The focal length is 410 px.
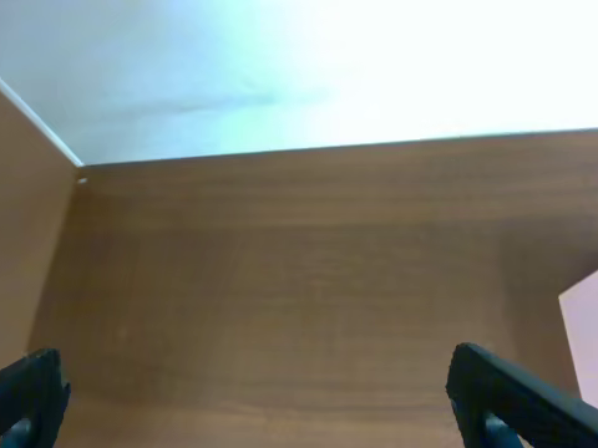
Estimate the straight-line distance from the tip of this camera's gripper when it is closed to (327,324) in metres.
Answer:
0.490

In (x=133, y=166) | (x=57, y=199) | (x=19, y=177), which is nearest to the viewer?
(x=19, y=177)

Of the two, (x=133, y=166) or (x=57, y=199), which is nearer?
(x=57, y=199)

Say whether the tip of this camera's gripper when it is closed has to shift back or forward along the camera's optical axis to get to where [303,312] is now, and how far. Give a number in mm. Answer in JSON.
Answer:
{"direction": "forward", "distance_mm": 488}

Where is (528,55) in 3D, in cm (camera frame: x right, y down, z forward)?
(29.1, -21.5, 54.0)

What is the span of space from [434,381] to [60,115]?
0.694 meters

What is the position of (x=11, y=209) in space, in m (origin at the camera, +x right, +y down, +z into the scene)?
(-0.447, -0.022, 0.587)

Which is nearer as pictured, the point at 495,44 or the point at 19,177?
the point at 495,44

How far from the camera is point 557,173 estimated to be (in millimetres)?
631

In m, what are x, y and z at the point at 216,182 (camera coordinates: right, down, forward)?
(-0.148, -0.074, 0.707)

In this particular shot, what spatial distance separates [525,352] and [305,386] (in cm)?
27.7

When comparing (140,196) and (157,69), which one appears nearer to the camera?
(157,69)

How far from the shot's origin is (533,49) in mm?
533

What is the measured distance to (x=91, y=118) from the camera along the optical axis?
2.122 ft

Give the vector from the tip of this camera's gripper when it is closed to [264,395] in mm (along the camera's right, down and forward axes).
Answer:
(-37, 195, 442)

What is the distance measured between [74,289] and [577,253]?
2.483ft

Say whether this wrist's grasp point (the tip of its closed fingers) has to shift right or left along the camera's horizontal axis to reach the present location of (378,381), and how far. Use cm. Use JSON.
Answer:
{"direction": "right", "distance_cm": 11.0}

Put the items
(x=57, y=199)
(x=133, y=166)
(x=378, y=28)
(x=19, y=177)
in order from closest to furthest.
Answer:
(x=378, y=28) < (x=19, y=177) < (x=57, y=199) < (x=133, y=166)

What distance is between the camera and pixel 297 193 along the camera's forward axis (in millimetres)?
674

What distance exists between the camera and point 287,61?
21.61 inches

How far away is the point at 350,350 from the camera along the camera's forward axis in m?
0.551

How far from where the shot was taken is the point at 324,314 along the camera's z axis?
1.896 ft

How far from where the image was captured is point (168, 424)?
53.3 centimetres

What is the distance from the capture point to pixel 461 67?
21.95 inches

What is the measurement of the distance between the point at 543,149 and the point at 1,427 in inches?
29.07

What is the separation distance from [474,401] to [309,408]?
0.480m

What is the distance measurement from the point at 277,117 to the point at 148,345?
404 mm
